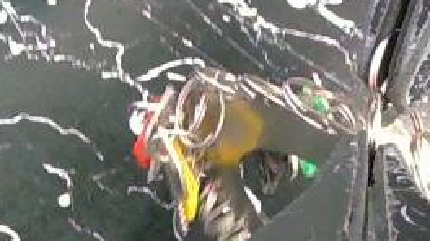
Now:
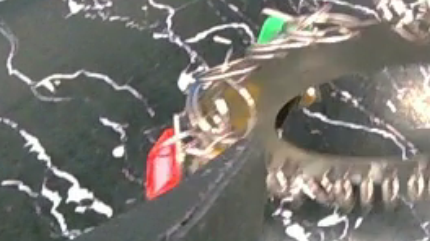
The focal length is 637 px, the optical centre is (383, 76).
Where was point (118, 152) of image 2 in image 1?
[63, 201]
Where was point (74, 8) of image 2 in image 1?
[14, 49]
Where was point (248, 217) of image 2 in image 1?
on the gripper
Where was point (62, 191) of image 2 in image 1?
out of view
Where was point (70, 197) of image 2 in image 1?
out of view
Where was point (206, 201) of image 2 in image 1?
on the gripper
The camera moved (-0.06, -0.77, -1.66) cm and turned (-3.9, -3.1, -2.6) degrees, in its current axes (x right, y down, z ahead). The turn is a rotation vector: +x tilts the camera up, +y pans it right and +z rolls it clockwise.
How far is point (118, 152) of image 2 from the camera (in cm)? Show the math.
Same point in image 1: (63, 201)
Lens distortion: small
With the camera's turn undone = (63, 201) rotated by (3.9, 3.1, 2.6) degrees = (104, 141)
Disparity in x = 104 − 118 = -14 px
Pixels from centre = 104 − 383 = -279 px
Depth = (focal length × move right − pixels from centre × move ahead) ÷ disparity = (637 × (-0.06) − (-279) × (-1.66)) ÷ (-14) = (-38.22 − 463.14) ÷ (-14) = -501.36 ÷ (-14) = 35.8 cm
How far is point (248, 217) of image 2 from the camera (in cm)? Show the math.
Same point in image 1: it moves with the camera, so can't triangulate
Depth ≈ 12.5 cm
